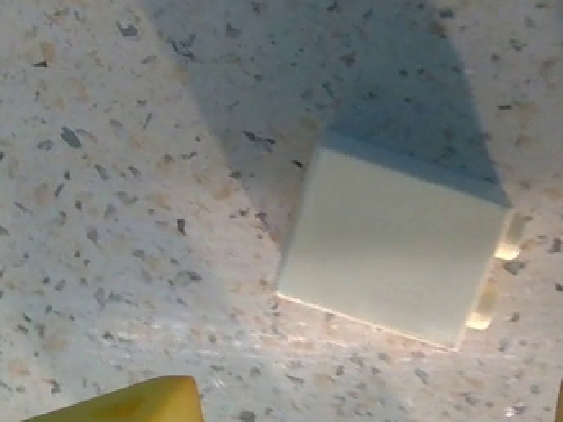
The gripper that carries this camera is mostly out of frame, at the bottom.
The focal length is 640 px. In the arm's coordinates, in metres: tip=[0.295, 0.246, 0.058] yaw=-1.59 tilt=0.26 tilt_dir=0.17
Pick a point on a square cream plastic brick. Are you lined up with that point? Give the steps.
Square cream plastic brick: pixel (391, 247)
Where the gripper would land: (385, 317)
Error right in the picture ≈ 0.002 m
Error up in the picture ≈ 0.014 m
Picture right, in the arm's axes = (cos(yaw), sin(yaw)) = (cos(-1.59), sin(-1.59)) = (-0.019, -1.000)
Picture up, in the arm's axes = (-sin(yaw), cos(yaw)) = (1.000, -0.019)
Move = error right · picture right + error up · picture up = 0.002 · (-0.019, -1.000) + 0.014 · (1.000, -0.019) = (0.014, -0.002) m
Goal = tip + move = (0.295, 0.246) + (0.014, -0.002) = (0.309, 0.244) m
Length of the move = √(0.014² + (-0.002)²) = 0.014 m
Lined up (within 0.02 m)? 0.014 < 0.02, so yes
